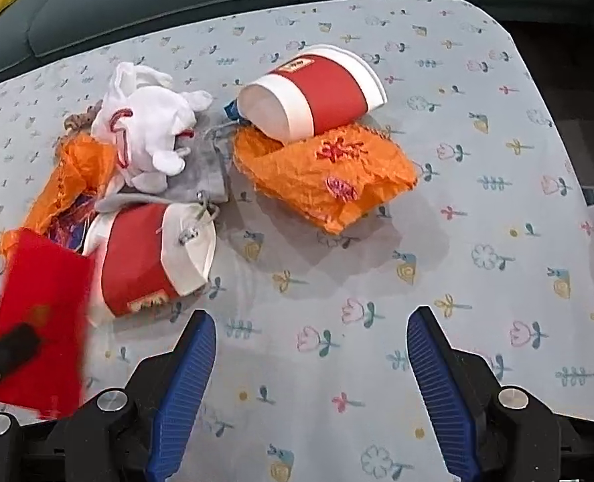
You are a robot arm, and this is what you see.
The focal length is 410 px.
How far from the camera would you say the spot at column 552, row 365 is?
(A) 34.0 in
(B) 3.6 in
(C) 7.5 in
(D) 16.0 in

(C) 7.5 in

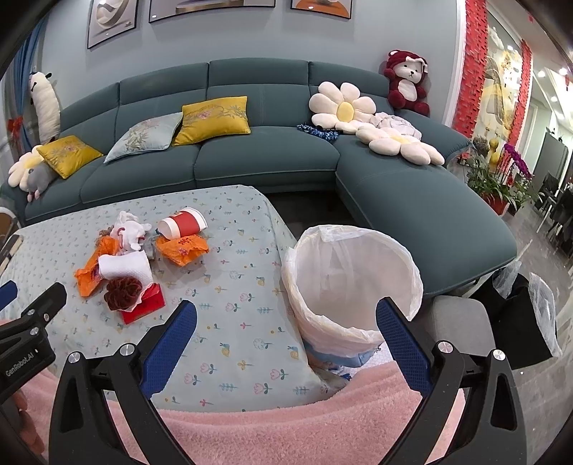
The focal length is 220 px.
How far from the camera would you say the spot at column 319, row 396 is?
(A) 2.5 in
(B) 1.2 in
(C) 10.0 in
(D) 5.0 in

(C) 10.0 in

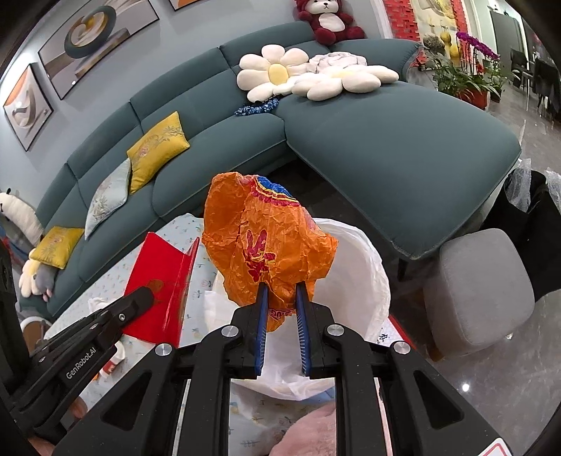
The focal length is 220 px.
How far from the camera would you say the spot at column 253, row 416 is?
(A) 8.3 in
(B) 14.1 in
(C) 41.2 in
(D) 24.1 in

(A) 8.3 in

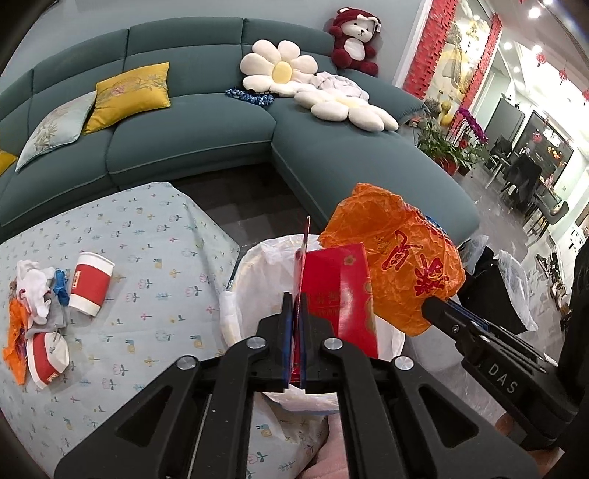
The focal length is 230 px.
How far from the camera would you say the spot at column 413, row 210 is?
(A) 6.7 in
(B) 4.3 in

(A) 6.7 in

